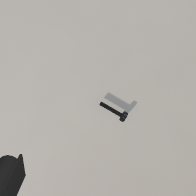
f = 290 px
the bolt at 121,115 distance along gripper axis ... 2.3 inches.
